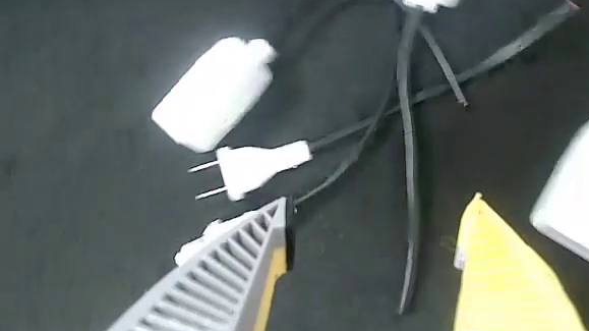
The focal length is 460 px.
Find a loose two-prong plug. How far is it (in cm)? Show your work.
Position in the image: (253, 171)
Opposite edges: (248, 147), (252, 189)
Apparent span = √((252 - 248)² + (189 - 147)²) = 42 px
True span ≈ 1.9 cm
Depth = focal length × true span / apparent span = 460 × 1.9 / 42 = 20.8 cm
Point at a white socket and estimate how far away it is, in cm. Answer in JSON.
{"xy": [213, 92], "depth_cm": 19.7}
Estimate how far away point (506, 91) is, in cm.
20.5
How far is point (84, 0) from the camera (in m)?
0.248
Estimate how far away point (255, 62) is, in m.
0.199
